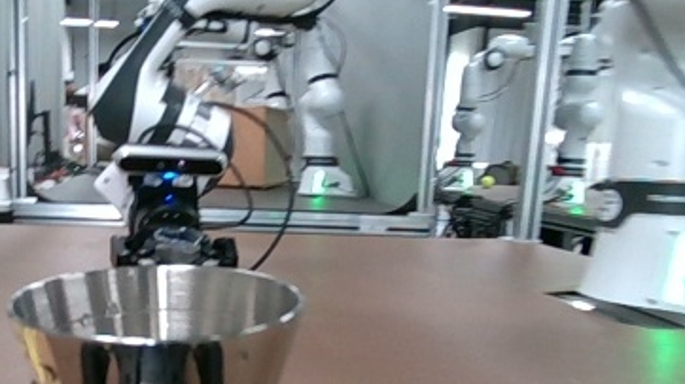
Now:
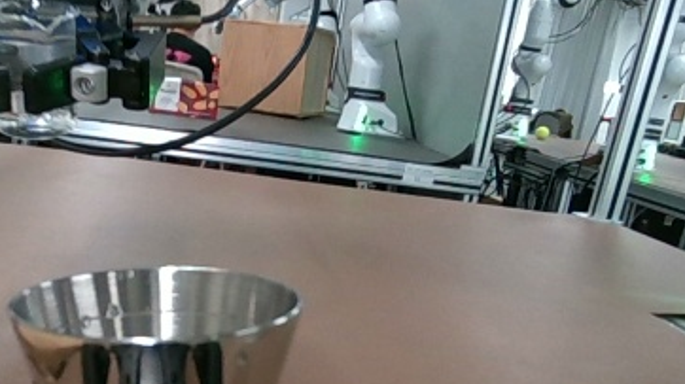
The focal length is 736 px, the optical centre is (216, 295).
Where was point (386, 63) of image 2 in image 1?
[336, 132]
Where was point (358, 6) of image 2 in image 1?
[305, 86]
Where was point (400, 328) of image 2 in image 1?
[352, 311]
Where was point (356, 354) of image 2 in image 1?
[321, 324]
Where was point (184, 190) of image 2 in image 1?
hidden
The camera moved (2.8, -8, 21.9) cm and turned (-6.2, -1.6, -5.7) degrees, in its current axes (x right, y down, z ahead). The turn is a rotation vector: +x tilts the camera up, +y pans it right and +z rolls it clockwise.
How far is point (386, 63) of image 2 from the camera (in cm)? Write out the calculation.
In image 1: (336, 132)
Lens distortion: small
With the camera's turn undone = (336, 132) rotated by (6.2, 1.6, 5.7) degrees = (381, 59)
Disparity in x = 381 - 386 = -5 px, too small to triangulate
Depth by eye ≈ 246.7 cm
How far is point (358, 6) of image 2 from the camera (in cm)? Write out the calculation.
In image 1: (305, 86)
Lens distortion: small
With the camera's turn undone = (305, 86) rotated by (6.2, 1.6, 5.7) degrees = (355, 7)
Disparity in x = 355 - 358 = -3 px, too small to triangulate
Depth by eye ≈ 247.3 cm
